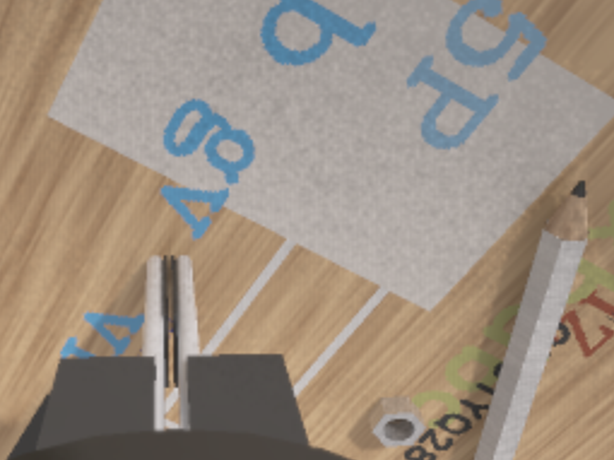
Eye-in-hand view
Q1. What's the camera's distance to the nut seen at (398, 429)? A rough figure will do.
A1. 6 inches

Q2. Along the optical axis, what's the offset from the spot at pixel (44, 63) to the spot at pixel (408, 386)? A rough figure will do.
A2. 2 inches

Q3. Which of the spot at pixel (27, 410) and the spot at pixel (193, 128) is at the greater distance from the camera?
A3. the spot at pixel (27, 410)

